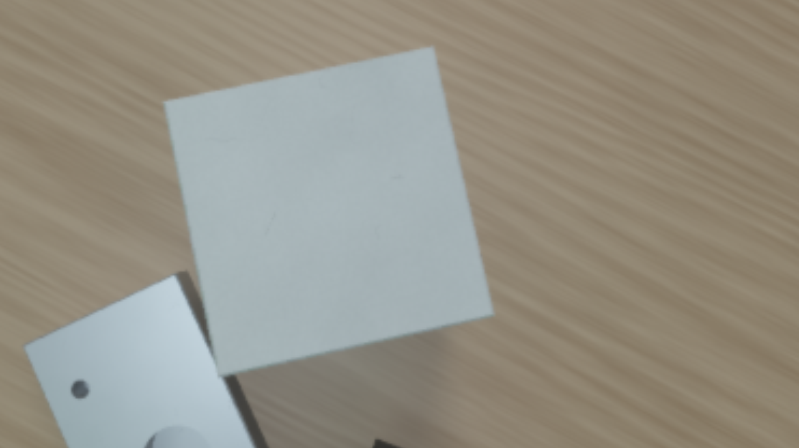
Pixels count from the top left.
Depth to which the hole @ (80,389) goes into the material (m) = 0.01 meters
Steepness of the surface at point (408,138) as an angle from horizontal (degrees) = 0°
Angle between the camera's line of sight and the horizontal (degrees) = 85°
